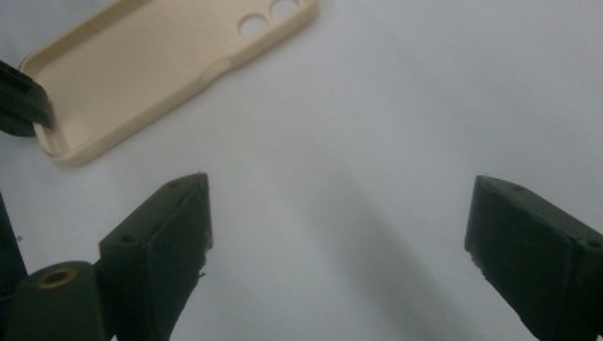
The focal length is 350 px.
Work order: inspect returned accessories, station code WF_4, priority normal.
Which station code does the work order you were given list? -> The work order lists station code WF_4.
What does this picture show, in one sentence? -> It shows your open dark gripper fingers over a pale surface, with a beige phone-case-like object at the upper left.
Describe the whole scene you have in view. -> A beige, shallow, phone-case-like object with round holes near one end lies across the upper left, with a dark piece touching its left end. Your two dark gripper fingers show at the lower left and right, with nothing between them. The background is a plain, pale grey-white surface.
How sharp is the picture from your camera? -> It is a little soft and grainy, though the main shapes are still clear.
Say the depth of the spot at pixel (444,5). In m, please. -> About 0.187 metres
